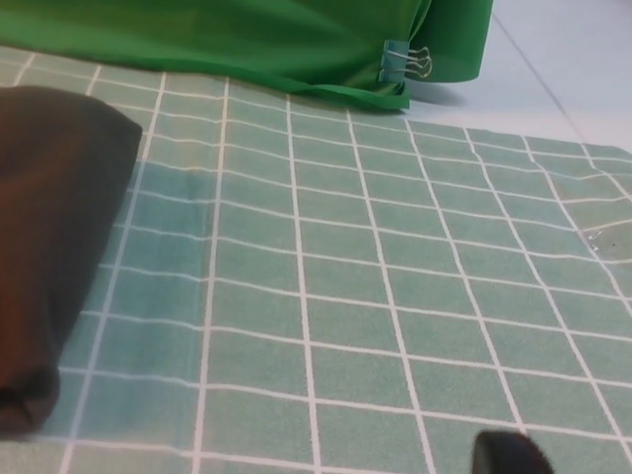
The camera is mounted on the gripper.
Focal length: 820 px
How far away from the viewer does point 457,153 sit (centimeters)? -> Point 457,153 sits about 55.0cm away.
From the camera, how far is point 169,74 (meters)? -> It's roughly 0.579m from the lens.
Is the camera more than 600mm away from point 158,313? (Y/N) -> N
